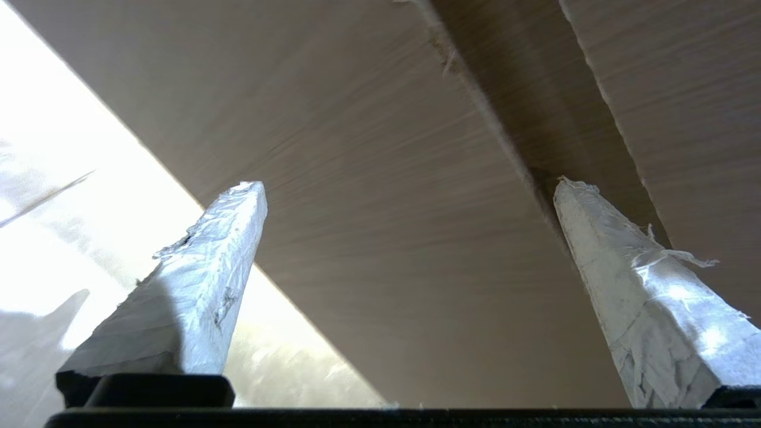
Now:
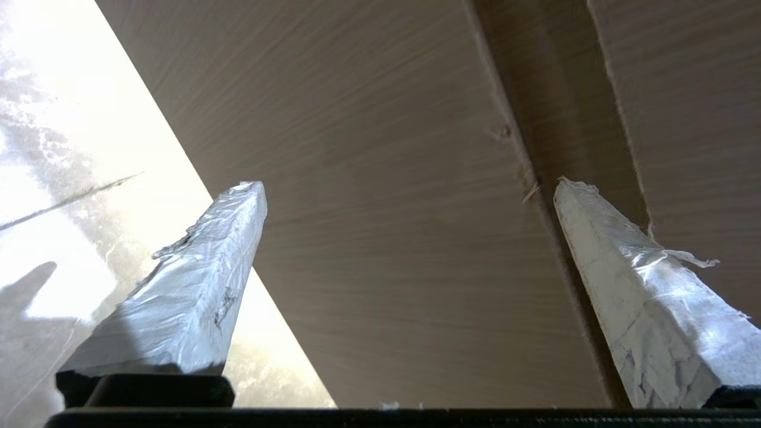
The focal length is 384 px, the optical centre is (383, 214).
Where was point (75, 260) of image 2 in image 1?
[55, 264]
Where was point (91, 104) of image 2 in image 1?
[29, 103]
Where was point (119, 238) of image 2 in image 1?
[95, 235]
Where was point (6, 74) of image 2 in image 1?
out of view
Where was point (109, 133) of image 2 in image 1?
[58, 130]
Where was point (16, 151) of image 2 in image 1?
out of view
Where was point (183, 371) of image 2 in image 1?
on the gripper
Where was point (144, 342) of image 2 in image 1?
on the gripper
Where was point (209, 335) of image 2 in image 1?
on the gripper
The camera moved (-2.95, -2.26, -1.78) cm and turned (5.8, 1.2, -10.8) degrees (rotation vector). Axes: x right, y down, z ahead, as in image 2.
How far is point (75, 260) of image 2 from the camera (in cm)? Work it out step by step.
In image 1: (55, 264)
Lens distortion: small
Without the rotation = (55, 264) rotated by (-5.8, -1.2, 10.8) degrees = (30, 240)
Shift in x = 30 - 75 = -45 px
Pixels from centre = 30 - 383 = -353 px
Depth = (focal length * move right - pixels from centre * move ahead) / shift = (384 * (-2.95) - (-353) * (-1.78)) / (-45) = (-1132.8 - 628.34) / (-45) = -1761.14 / (-45) = 39.1 cm
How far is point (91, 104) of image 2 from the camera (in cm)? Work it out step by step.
In image 1: (29, 103)
Lens distortion: small
Without the rotation = (29, 103) rotated by (-5.8, -1.2, 10.8) degrees = (49, 79)
Shift in x = 49 - 91 = -42 px
Pixels from centre = 49 - 383 = -334 px
Depth = (focal length * move right - pixels from centre * move ahead) / shift = (384 * (-2.95) - (-334) * (-1.78)) / (-42) = (-1132.8 - 594.52) / (-42) = -1727.32 / (-42) = 41.1 cm
